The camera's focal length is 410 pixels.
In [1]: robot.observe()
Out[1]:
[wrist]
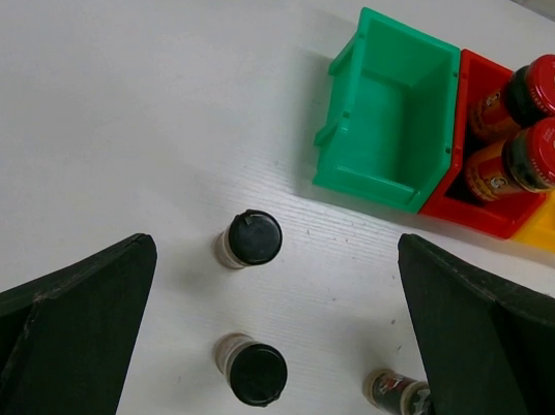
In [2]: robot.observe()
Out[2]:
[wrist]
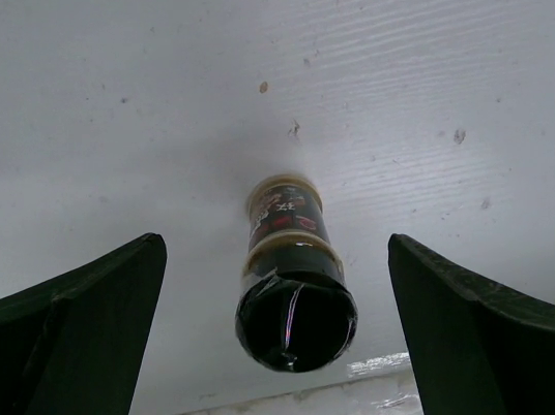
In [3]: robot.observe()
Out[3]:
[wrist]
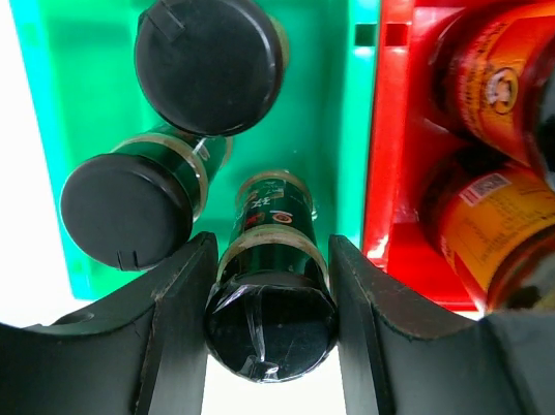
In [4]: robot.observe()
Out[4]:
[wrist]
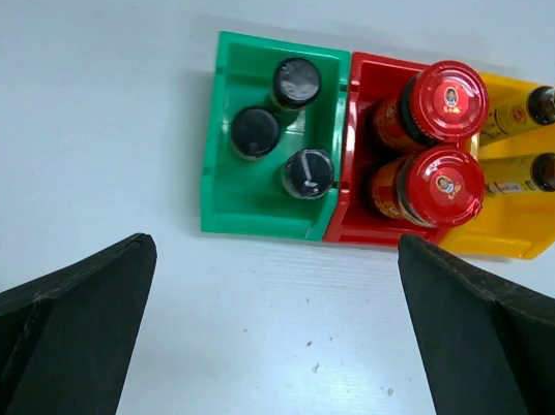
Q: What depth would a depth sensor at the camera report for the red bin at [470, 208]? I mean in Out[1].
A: About 41.9 centimetres.
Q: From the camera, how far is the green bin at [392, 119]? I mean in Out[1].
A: About 47.0 centimetres from the camera.
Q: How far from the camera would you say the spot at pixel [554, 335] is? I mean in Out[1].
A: 6.2 centimetres from the camera.
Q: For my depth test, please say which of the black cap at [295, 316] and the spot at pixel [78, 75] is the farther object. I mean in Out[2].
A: My answer is the spot at pixel [78, 75].
